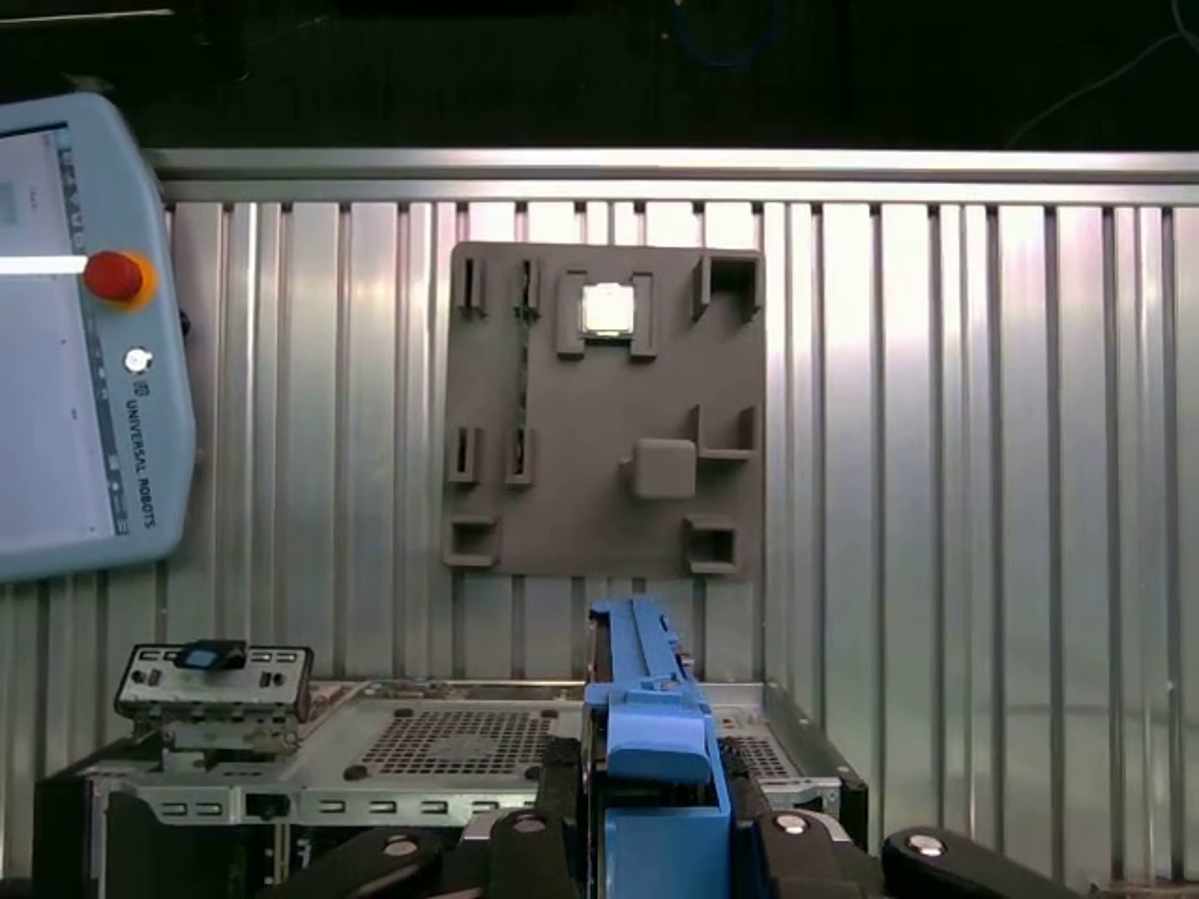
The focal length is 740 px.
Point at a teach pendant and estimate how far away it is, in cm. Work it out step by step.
Location: (75, 377)
Edges: (98, 94), (98, 568)
Size in pixels = 568 − 94 = 474 px
Real size ≈ 29.4 cm
Distance from the camera = focal length × real size / size in pixels = 740 × 29.4 / 474 = 45.9 cm
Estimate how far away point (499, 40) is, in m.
1.317
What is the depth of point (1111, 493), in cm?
49.2
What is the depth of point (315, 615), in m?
0.486
